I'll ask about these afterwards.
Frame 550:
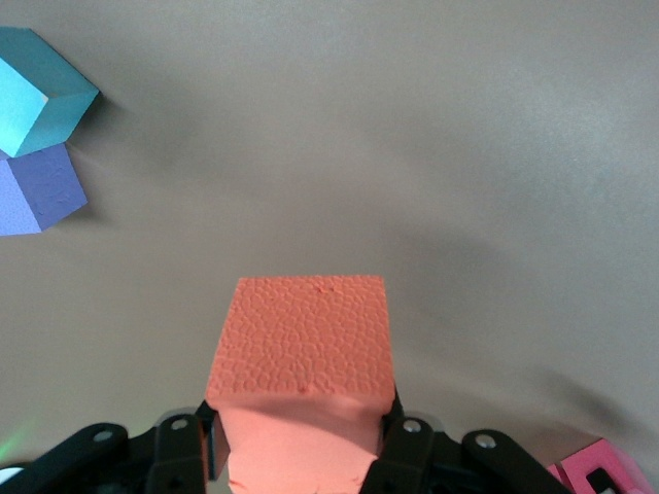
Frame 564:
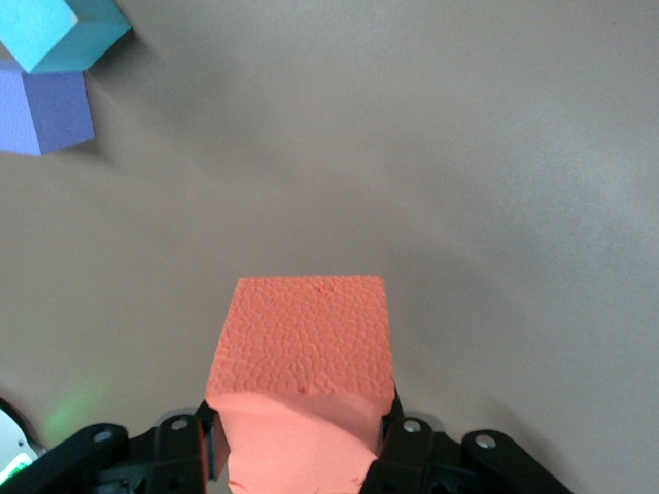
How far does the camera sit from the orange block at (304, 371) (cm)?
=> 12.5
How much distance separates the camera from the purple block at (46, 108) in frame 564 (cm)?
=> 30.0
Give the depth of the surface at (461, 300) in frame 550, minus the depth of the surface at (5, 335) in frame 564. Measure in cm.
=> -9.4
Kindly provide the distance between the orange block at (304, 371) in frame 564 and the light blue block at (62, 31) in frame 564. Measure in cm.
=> 28.5
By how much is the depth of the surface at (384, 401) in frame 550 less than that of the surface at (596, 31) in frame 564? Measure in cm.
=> 15.1
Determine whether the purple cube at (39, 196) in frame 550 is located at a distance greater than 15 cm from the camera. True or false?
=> true
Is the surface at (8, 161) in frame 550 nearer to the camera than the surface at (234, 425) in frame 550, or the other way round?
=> surface at (234, 425) in frame 550
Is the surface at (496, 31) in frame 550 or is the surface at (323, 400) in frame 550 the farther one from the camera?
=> surface at (496, 31) in frame 550
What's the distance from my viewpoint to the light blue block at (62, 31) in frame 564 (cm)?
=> 26.2
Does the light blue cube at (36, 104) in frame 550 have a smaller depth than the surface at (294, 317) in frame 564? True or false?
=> false
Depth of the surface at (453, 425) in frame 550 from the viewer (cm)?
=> 47.5
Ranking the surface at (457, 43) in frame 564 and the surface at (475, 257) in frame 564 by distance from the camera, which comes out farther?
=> surface at (475, 257) in frame 564
